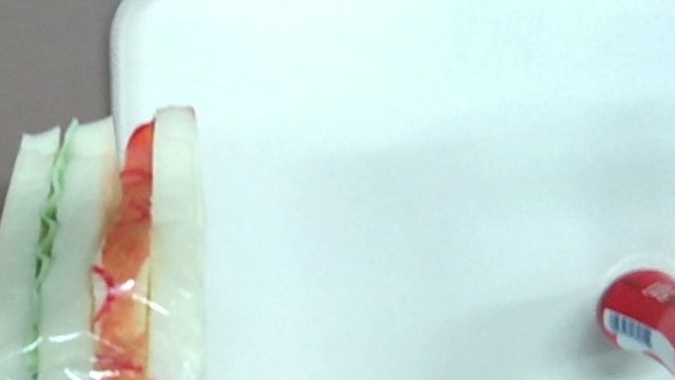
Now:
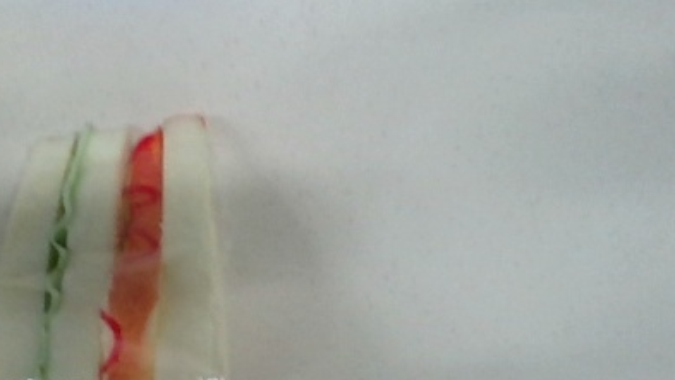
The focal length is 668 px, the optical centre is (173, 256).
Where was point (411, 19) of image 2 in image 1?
[363, 118]
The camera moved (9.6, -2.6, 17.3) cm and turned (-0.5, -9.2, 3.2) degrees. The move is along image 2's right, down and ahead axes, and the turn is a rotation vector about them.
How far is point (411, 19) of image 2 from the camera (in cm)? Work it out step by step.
Same point in image 1: (363, 118)
Lens distortion: small
Without the rotation = (363, 118) rotated by (0.5, 9.2, -3.2) degrees = (477, 89)
Disparity in y = 89 - 19 = 70 px
Pixels from centre = 89 - 256 = -167 px
Depth = (focal length * move down - pixels from centre * move ahead) / disparity = (668 * (-2.6) - (-167) * 17.3) / 70 = (-1736.8 - (-2889.1)) / 70 = 1152.3 / 70 = 16.5 cm
